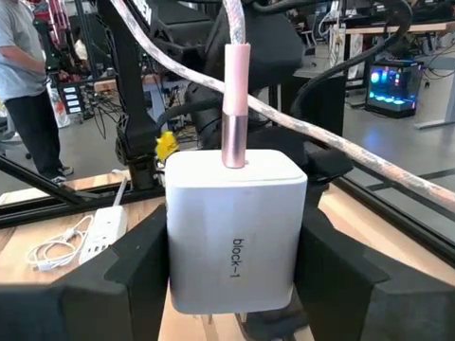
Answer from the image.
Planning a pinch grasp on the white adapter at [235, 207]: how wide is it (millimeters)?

38 mm

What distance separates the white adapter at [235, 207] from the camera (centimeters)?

8.3 cm

